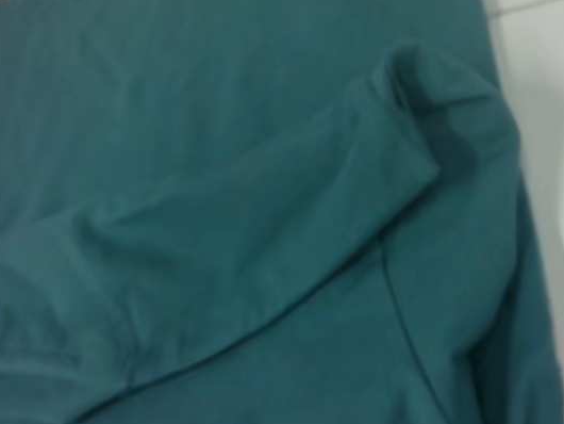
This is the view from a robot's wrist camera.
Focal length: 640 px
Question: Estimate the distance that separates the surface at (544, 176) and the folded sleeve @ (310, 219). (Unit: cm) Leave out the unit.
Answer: 9.4

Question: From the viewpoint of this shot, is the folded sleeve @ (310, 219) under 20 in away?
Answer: Yes

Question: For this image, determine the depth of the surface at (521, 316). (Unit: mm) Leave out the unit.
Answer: 220

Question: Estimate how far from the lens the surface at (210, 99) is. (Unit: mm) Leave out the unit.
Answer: 344

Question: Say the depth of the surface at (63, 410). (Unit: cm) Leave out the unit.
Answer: 27.4

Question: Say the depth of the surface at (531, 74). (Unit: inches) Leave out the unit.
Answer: 10.6

